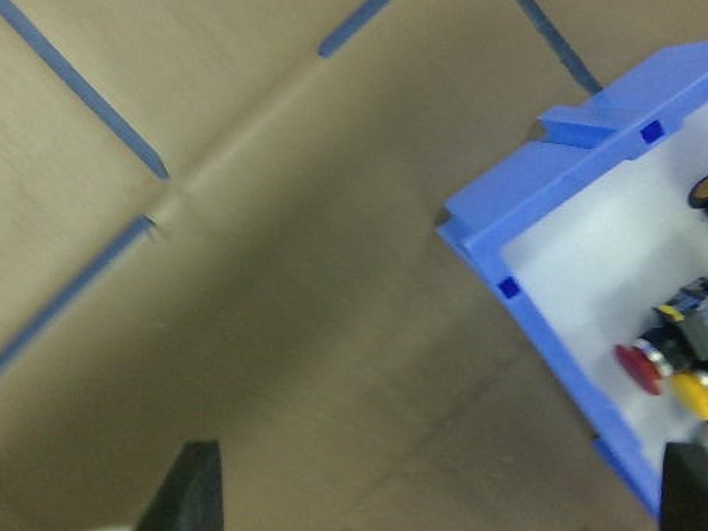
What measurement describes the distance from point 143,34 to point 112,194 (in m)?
0.100

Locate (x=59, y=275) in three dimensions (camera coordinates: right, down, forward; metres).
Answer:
(-0.186, 0.006, 0.459)

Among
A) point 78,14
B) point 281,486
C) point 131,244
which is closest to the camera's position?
point 78,14

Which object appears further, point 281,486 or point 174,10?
point 281,486

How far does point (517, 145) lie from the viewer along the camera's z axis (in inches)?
17.97

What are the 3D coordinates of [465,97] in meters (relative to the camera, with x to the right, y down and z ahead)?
(0.070, -0.106, 0.447)

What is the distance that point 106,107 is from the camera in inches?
17.13

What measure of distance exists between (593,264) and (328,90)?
20.4 centimetres

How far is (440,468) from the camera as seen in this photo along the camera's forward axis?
0.508 m

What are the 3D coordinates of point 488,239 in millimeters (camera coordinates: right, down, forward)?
(64, -12, 341)

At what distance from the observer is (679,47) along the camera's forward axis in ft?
1.432

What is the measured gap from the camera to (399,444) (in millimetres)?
502

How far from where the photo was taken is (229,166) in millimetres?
449

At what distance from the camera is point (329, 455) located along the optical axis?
0.500 metres

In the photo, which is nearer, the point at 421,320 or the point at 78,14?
the point at 78,14

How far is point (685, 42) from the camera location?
17.61 inches

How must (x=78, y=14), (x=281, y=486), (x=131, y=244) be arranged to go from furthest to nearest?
1. (x=281, y=486)
2. (x=131, y=244)
3. (x=78, y=14)

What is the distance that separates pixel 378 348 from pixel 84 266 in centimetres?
19.6

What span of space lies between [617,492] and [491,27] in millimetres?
338

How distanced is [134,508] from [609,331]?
1.121 feet

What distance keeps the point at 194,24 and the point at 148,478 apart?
0.985ft

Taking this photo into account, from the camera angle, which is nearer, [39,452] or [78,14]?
[78,14]

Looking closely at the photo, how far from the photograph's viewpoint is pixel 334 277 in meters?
0.471
